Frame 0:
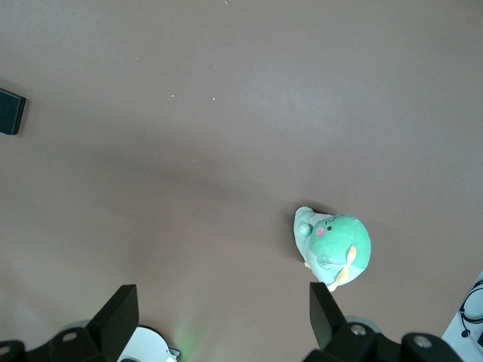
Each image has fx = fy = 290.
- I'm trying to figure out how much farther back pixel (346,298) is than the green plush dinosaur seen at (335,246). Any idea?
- 21.2 cm
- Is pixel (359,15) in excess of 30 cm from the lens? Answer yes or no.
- yes
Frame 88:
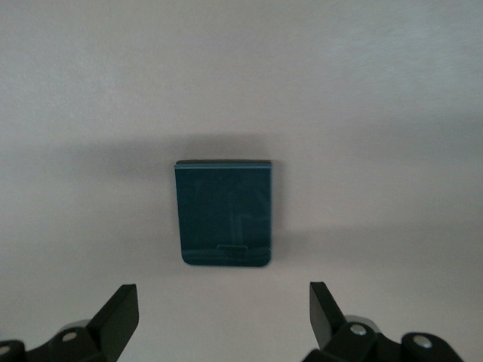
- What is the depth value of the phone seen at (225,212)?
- 20.9 cm
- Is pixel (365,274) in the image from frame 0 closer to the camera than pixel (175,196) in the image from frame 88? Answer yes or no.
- no
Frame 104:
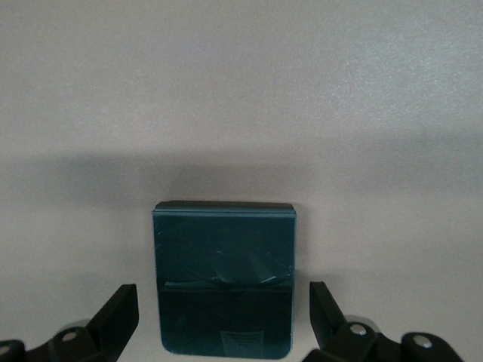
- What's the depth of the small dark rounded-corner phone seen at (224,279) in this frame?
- 14.1 cm
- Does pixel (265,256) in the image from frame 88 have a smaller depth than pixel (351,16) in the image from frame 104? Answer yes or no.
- no
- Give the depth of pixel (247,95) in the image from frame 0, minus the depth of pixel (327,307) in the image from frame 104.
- 46.0 cm
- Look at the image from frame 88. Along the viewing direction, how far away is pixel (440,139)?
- 20.1 cm
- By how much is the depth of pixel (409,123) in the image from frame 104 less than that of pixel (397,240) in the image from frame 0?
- 50.4 cm
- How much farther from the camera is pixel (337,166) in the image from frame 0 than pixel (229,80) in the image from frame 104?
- 46.7 cm
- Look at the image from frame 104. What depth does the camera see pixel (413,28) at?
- 13.3 cm
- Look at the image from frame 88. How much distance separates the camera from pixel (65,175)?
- 23.1 cm
